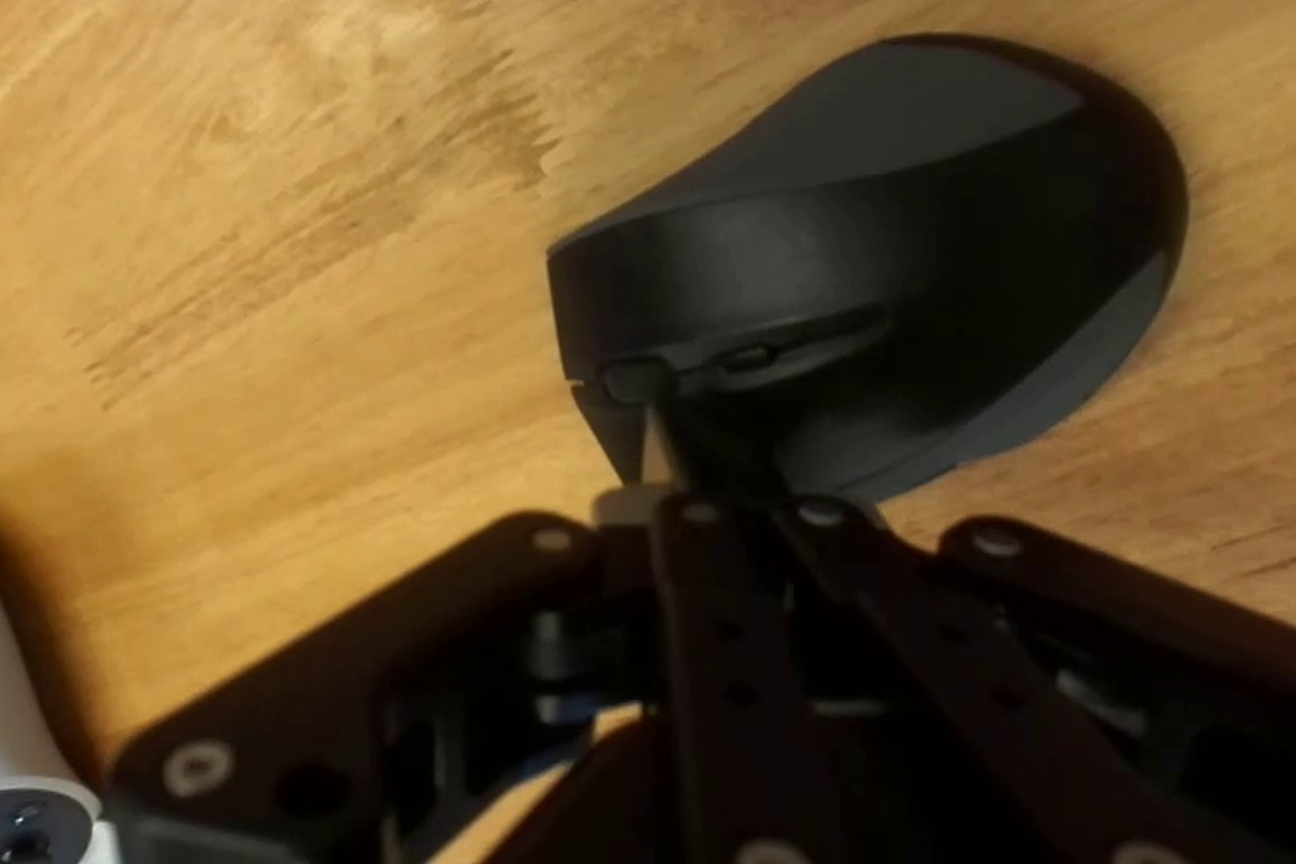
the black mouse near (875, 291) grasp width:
6.6 cm.
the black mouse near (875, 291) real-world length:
10.1 cm.
